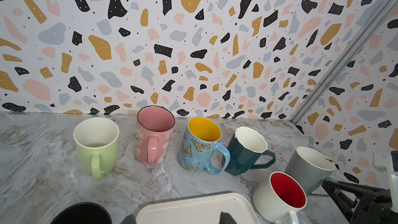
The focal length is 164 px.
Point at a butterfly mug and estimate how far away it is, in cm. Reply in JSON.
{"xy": [197, 152], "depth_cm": 38.4}
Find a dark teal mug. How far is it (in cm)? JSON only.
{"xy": [243, 156], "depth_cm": 39.6}
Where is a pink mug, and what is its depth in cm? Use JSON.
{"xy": [153, 138], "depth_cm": 33.5}
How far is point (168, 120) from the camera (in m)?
0.399
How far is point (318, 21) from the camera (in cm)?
51.5
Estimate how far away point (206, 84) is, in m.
0.566
